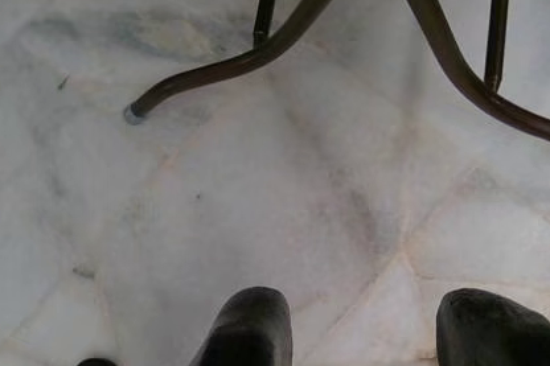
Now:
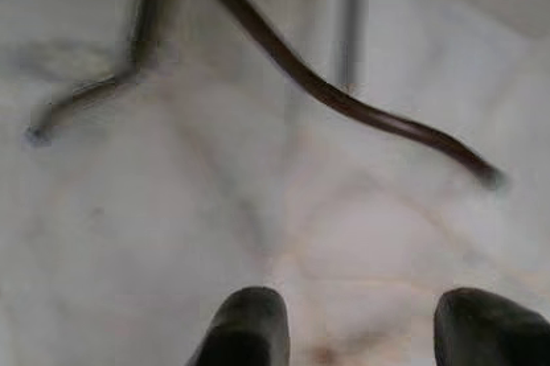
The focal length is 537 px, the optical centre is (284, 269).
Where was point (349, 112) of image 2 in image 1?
[496, 111]
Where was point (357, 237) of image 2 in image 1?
[476, 239]
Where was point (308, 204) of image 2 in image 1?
[424, 201]
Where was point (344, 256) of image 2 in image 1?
[462, 259]
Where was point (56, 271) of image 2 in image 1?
[155, 257]
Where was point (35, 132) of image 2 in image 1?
[130, 109]
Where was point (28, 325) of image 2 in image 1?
[128, 313]
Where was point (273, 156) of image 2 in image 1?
[385, 148]
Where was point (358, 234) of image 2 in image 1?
[477, 236]
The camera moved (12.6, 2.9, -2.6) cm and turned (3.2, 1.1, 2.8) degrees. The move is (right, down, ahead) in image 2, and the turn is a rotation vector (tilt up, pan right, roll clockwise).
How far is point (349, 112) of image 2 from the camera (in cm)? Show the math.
In image 1: (496, 111)
Lens distortion: small
Corrected for the turn = (496, 111) rotated by (-3.2, -1.1, -2.8) degrees = (474, 134)
Disparity in x = 474 - 349 = 125 px
Pixels from centre = 474 - 284 = 190 px
Depth = (focal length × move right - pixels from centre × move ahead) / disparity = (537 × 12.6 - 190 × (-2.6)) / 125 = (6766.2 - (-494)) / 125 = 7260.2 / 125 = 58.1 cm
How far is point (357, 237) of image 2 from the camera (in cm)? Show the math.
In image 1: (476, 239)
Lens distortion: small
Corrected for the turn = (476, 239) rotated by (-3.2, -1.1, -2.8) degrees = (463, 260)
Disparity in x = 463 - 357 = 106 px
Pixels from centre = 463 - 284 = 179 px
Depth = (focal length × move right - pixels from centre × move ahead) / disparity = (537 × 12.6 - 179 × (-2.6)) / 106 = (6766.2 - (-465.4)) / 106 = 7231.6 / 106 = 68.2 cm
